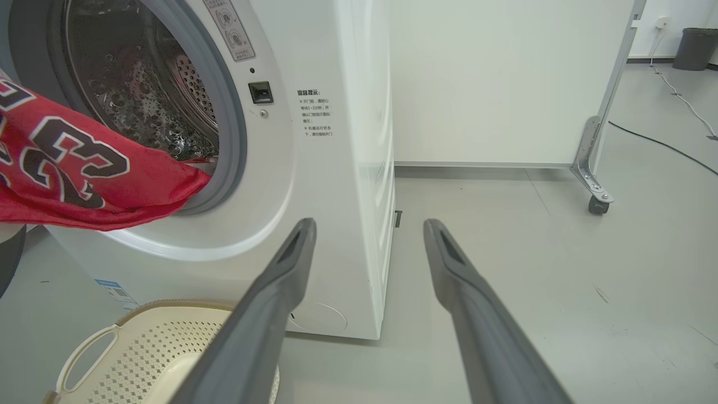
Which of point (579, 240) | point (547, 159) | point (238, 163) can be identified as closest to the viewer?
point (238, 163)

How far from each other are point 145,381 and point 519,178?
115.4 cm

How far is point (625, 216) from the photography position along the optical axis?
2.491 feet

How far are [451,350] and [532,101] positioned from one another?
0.703 meters

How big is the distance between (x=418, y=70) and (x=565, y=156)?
535mm

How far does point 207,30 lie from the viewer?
0.824 feet

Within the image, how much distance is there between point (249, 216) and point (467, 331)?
36.1 cm

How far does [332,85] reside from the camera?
24.8cm

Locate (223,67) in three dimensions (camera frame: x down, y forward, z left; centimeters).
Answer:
(-15.1, 27.0, 13.3)

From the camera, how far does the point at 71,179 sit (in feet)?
0.828

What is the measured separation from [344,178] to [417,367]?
0.382 metres

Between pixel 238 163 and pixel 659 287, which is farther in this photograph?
pixel 659 287

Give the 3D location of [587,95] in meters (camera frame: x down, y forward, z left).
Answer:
(-0.340, 0.729, -0.625)

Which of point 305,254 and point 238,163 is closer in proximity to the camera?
point 305,254

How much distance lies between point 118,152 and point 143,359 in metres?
0.401

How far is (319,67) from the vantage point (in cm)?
24.0

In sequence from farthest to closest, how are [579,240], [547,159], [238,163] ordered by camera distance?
[547,159] > [579,240] > [238,163]

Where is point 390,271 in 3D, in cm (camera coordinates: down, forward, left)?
(12.5, 68.6, -7.9)

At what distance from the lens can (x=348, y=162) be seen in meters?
0.294

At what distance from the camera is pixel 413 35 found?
0.715 meters

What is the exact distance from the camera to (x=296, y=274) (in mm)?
88

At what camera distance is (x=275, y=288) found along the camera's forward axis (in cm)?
7.9

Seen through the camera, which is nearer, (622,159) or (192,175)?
(192,175)
